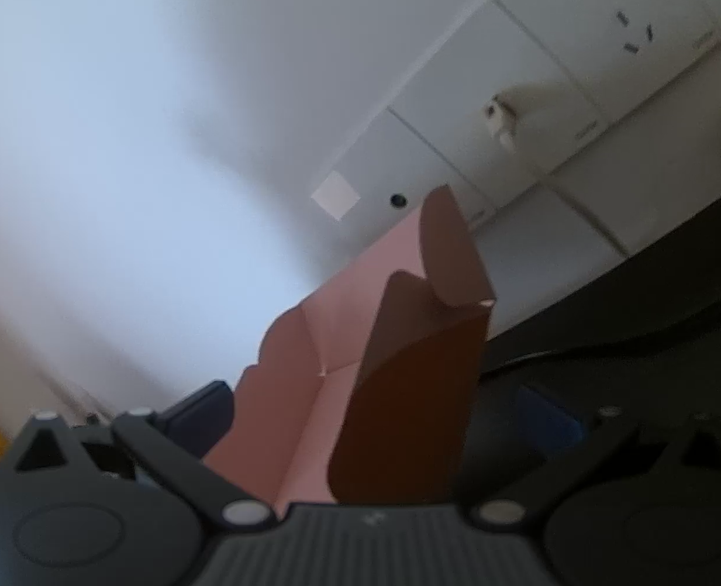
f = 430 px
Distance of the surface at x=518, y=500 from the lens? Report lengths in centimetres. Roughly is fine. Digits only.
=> 6
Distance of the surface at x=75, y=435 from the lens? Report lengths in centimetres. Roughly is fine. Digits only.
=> 7
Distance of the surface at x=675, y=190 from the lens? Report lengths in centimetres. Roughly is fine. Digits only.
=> 20
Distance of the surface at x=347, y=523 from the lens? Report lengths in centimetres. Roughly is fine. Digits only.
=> 5
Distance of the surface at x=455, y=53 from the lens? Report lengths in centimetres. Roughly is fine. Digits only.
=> 20
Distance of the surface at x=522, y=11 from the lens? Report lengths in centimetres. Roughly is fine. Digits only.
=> 17
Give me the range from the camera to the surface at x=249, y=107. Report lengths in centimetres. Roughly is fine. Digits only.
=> 27
